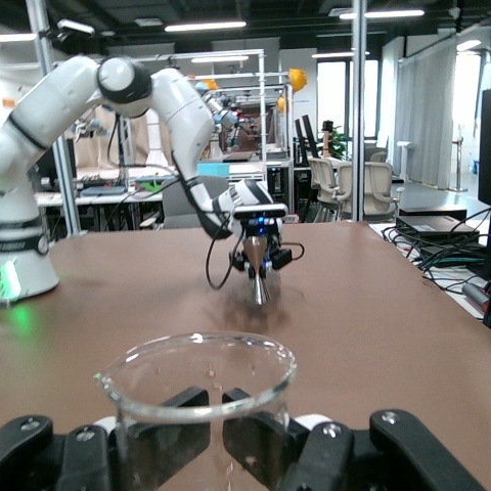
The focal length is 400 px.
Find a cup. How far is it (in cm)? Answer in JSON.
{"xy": [203, 423], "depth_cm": 10.0}
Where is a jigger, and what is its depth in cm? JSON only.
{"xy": [255, 244], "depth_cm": 79.7}
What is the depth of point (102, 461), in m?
0.10
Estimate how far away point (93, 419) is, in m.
0.53
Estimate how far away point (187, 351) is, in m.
0.14
